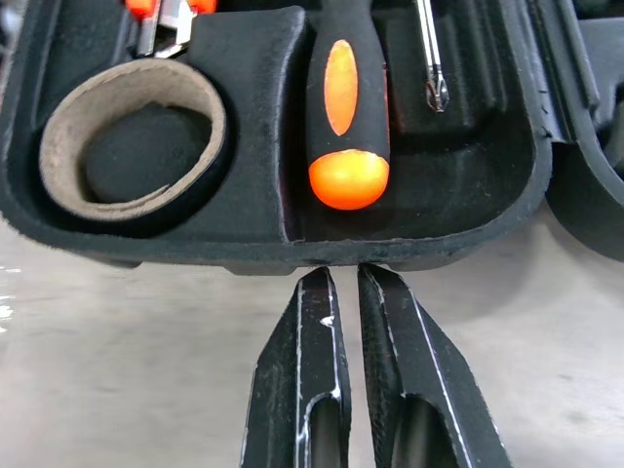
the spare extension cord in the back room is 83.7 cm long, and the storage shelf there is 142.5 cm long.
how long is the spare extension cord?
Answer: 83.7 cm
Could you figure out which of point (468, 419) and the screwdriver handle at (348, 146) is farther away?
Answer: The screwdriver handle at (348, 146).
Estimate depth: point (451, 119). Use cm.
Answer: 12.5 cm.
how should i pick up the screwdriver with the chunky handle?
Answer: grip it firmly around the handle and lift it straight up so it clears the tray walls.
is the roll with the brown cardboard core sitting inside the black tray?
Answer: yes, it's in the left part of the tray.
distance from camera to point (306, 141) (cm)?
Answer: 12.3 cm.
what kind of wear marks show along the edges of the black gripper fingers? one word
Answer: scratches
